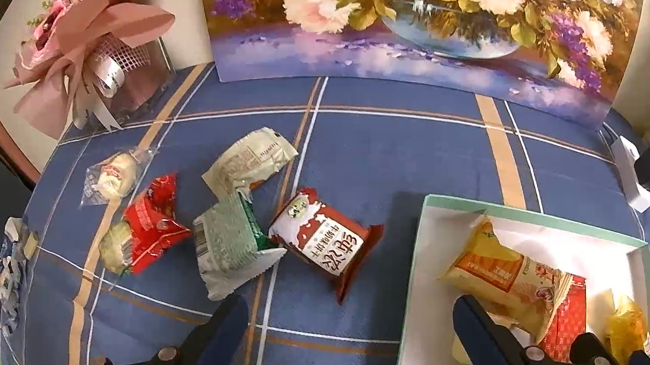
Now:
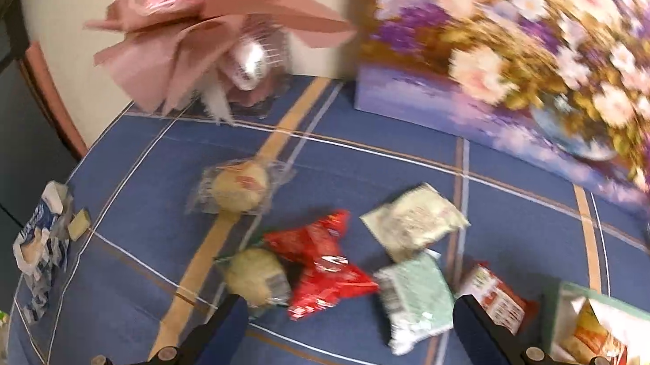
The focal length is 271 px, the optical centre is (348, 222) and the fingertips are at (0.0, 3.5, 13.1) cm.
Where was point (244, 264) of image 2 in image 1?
[111, 237]
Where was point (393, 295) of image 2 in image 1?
[202, 238]
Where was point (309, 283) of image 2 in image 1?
[135, 237]
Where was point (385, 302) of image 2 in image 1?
[196, 247]
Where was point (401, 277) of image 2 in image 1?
[209, 219]
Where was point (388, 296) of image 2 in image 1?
[197, 240]
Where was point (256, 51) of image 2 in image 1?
[113, 63]
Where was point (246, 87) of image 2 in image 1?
[109, 95]
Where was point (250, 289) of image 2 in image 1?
[112, 256]
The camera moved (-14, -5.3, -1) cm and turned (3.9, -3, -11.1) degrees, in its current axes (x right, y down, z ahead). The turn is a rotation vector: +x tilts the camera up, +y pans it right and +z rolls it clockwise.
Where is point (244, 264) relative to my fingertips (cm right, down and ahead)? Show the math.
Same point in image 1: (111, 237)
Lens distortion: too large to triangulate
Depth by eye ≈ 21.7 cm
Right of the camera ≈ -8.9 cm
Down from the camera ≈ 3.6 cm
From the fingertips = (right, down, depth) − fingertips = (-8.9, 3.6, 21.7) − (0.0, 3.5, 13.1) = (-8.9, 0.1, 8.6) cm
Between the fingers? no
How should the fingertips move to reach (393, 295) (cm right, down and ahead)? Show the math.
Same point in image 1: (202, 238)
Lens distortion: too large to triangulate
Depth by eye ≈ 20.1 cm
Right of the camera ≈ 3.5 cm
Down from the camera ≈ 5.6 cm
From the fingertips = (right, down, depth) − fingertips = (3.5, 5.6, 20.1) − (0.0, 3.5, 13.1) = (3.5, 2.1, 7.0) cm
Between the fingers? no
